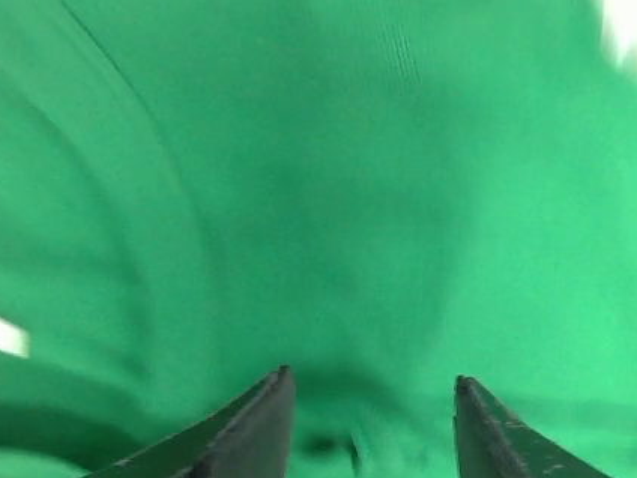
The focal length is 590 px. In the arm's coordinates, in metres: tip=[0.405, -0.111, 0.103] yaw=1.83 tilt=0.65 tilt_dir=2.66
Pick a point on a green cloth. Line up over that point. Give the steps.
Green cloth: pixel (209, 169)
Going straight down, the gripper lands at: (282, 285)
Gap right in the picture ≈ -0.021 m
Gap up in the picture ≈ 0.044 m
Picture right, in the arm's axes = (cos(yaw), sin(yaw)) = (cos(1.83), sin(1.83)) = (-0.256, 0.967)
Picture up, in the arm's axes = (-sin(yaw), cos(yaw)) = (-0.967, -0.256)
Move = gap right × picture right + gap up × picture up = -0.021 × (-0.256, 0.967) + 0.044 × (-0.967, -0.256) = (-0.037, -0.032) m
Goal = tip + move = (0.405, -0.111) + (-0.037, -0.032) = (0.368, -0.143) m
Length of the move = √((-0.037)² + (-0.032)²) = 0.049 m
Lined up before the move (within 0.02 m)? 0.049 ≥ 0.02, so no
